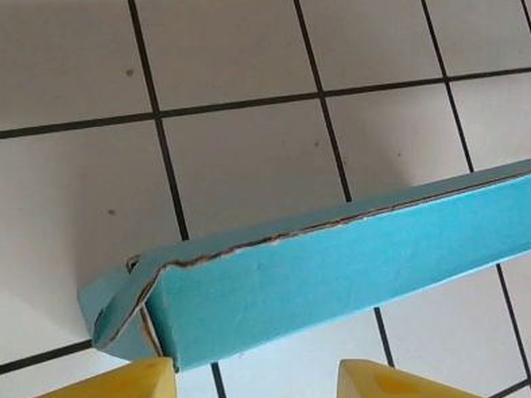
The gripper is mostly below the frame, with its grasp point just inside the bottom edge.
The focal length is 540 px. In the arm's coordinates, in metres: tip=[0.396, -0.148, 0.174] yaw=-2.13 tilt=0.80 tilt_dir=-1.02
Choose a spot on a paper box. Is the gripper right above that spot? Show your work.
Paper box: at (197, 301)
Spot straight below the gripper: (190, 366)
Offset right in the image ≈ 0.001 m
Offset up in the image ≈ 0.015 m
Image right, in the arm's axes = (cos(yaw), sin(yaw)) = (cos(-2.13), sin(-2.13)) = (-0.531, -0.848)
Image up, in the arm's axes = (-sin(yaw), cos(yaw)) = (0.848, -0.531)
Move = offset right × image right + offset up × image up = 0.001 × (-0.531, -0.848) + 0.015 × (0.848, -0.531) = (0.012, -0.009) m
Goal = tip + move = (0.396, -0.148) + (0.012, -0.009) = (0.408, -0.157) m
Length of the move = √(0.012² + (-0.009)²) = 0.015 m
Lined up (within 0.02 m)? 0.015 < 0.02, so yes
